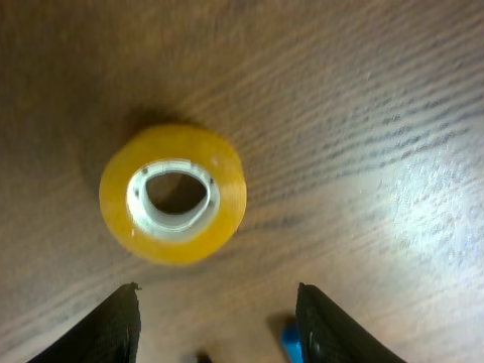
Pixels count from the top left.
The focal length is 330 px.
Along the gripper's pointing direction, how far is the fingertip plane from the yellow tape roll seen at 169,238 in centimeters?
3.8 cm.
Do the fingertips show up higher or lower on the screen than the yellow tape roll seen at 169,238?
Lower.
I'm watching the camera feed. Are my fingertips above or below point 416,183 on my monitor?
Below.
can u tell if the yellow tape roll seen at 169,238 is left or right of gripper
Left.
